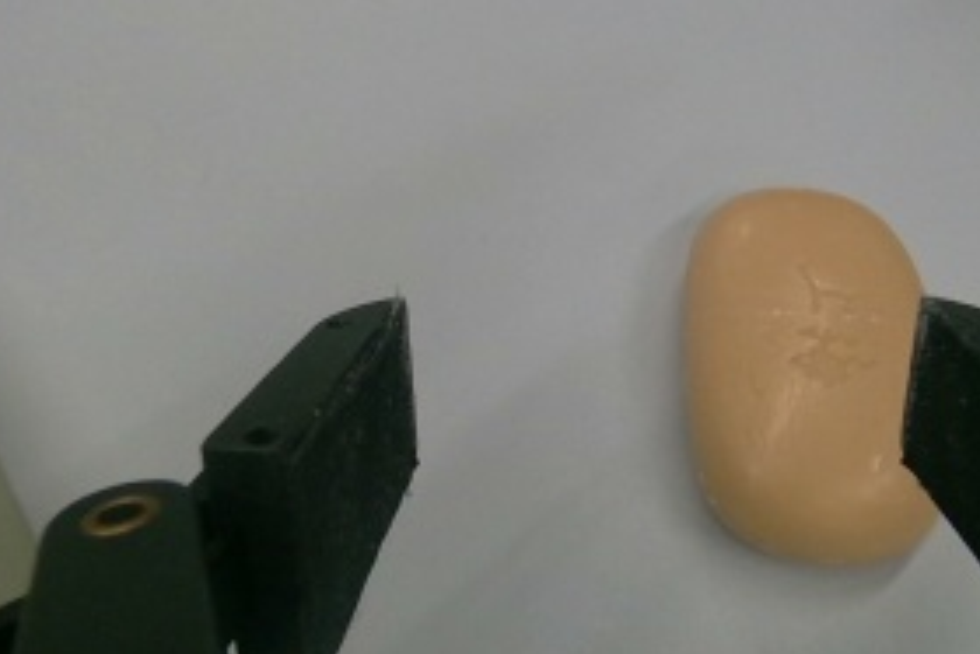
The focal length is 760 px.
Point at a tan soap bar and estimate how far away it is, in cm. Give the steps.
Position in the image: (806, 285)
Opposite edges: (793, 188), (817, 562)
Apparent size = sqrt((817 - 793)^2 + (562 - 188)^2) = 375 px
True size ≈ 8.7 cm
Distance = focal length * true size / apparent size = 760 * 8.7 / 375 = 17.6 cm
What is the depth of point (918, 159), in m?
0.222
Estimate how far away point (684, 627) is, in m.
0.153
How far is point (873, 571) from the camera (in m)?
0.160
